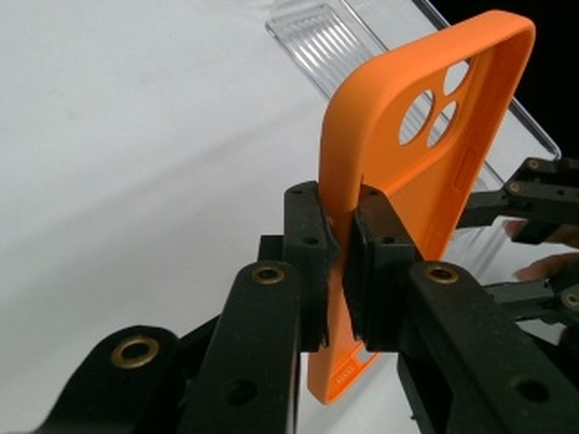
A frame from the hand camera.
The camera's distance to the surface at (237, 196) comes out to 26.7 cm.
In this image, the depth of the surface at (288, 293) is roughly 6.7 cm.
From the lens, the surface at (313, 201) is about 9.7 cm away.
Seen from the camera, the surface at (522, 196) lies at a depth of 19.7 cm.
